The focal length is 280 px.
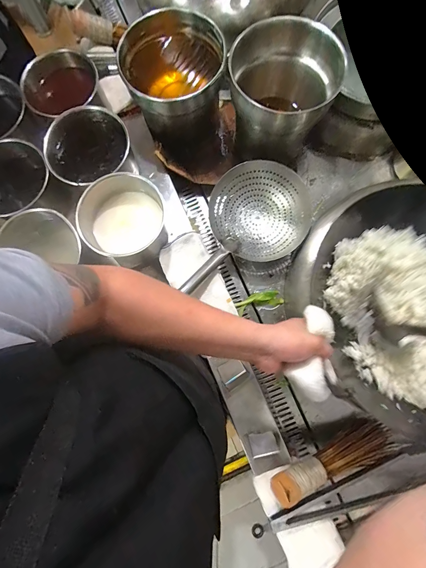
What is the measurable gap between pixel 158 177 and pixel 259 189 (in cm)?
25.5

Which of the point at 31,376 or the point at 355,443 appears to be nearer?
the point at 31,376

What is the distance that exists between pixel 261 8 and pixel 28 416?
3.483 feet

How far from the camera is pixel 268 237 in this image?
27.53 inches

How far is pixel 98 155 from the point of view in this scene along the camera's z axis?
24.50 inches

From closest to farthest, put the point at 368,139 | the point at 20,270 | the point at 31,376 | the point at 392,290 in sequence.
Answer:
the point at 31,376 < the point at 20,270 < the point at 392,290 < the point at 368,139

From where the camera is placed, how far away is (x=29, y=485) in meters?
0.14

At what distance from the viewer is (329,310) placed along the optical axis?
0.53 meters

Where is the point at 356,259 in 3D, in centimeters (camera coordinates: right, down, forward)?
(26.6, -4.5, 51.5)

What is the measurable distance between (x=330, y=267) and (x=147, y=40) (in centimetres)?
63.9

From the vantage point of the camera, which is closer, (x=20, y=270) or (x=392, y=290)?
(x=20, y=270)

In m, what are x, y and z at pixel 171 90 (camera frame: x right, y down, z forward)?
(-0.101, -0.474, 0.682)

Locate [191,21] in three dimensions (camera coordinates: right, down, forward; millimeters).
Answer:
(-44, -551, 583)

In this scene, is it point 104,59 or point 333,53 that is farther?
point 104,59

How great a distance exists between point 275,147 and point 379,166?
12.11 inches

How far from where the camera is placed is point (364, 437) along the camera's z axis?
0.60 metres

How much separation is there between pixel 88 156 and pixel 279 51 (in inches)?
18.43

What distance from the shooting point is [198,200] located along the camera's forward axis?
76.4 centimetres

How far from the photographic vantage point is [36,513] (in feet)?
0.46

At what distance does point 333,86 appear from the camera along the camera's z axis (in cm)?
56.5

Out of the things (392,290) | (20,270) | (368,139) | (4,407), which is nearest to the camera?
(4,407)

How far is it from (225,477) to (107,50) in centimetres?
154.4

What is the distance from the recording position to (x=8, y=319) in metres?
0.19
